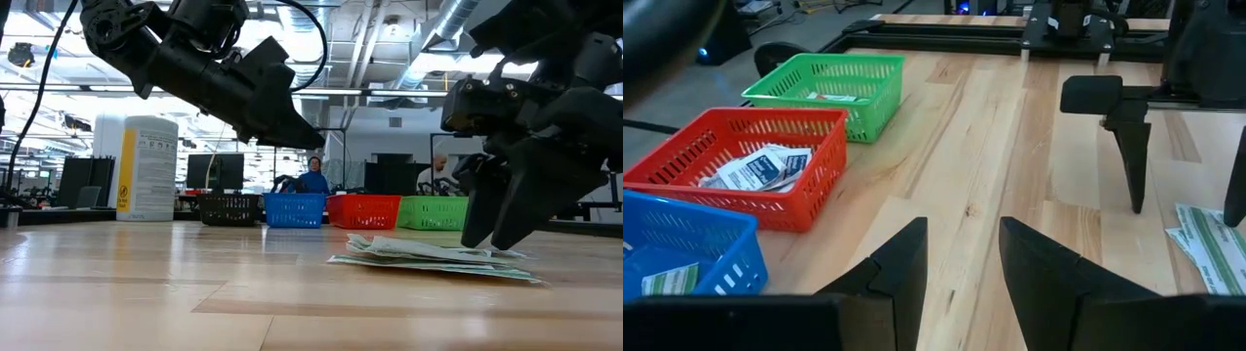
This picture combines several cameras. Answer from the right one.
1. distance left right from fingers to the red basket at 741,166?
Left 19.6 cm
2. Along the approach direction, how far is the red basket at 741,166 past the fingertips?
Approx. 18.5 cm
